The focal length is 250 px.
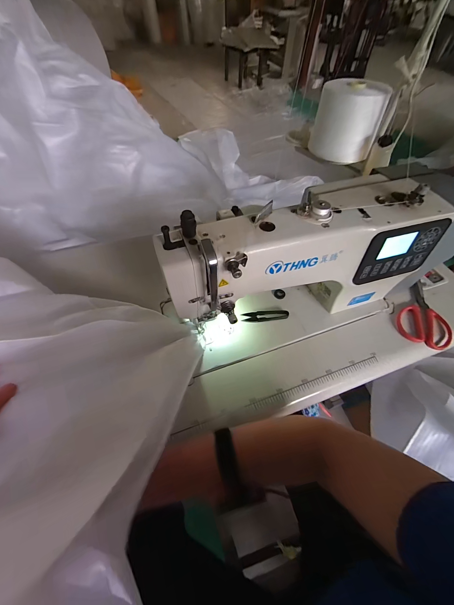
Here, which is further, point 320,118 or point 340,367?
point 320,118

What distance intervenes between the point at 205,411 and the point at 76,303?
0.30 metres

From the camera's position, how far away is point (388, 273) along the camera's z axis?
0.44 m

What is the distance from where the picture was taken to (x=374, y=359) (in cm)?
47.5

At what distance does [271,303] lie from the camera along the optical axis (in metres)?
0.55

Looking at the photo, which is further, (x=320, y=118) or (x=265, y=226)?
(x=320, y=118)

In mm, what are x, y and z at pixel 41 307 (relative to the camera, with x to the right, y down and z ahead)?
(-314, 8, 420)

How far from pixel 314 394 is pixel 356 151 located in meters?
0.65

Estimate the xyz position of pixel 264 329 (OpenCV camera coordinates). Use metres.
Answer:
(0.077, 0.057, 0.508)

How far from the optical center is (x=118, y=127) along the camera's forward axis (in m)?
0.76

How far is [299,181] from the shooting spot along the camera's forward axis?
1822 millimetres

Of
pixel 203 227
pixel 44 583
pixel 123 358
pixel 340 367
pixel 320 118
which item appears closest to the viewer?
pixel 44 583

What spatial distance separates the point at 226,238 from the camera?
321 millimetres

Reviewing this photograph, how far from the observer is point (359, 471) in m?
0.26

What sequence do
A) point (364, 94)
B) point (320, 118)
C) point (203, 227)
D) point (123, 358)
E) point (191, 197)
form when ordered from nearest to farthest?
point (203, 227) → point (123, 358) → point (364, 94) → point (320, 118) → point (191, 197)

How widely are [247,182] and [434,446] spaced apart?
2029 mm

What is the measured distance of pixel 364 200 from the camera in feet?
1.32

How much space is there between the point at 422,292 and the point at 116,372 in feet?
2.21

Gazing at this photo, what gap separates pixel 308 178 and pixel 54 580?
81.71 inches

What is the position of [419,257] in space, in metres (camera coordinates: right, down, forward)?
(0.339, -0.078, 0.434)

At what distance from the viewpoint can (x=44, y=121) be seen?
0.73 meters

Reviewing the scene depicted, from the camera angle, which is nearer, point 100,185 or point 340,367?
point 340,367

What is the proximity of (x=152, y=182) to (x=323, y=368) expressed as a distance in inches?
29.75
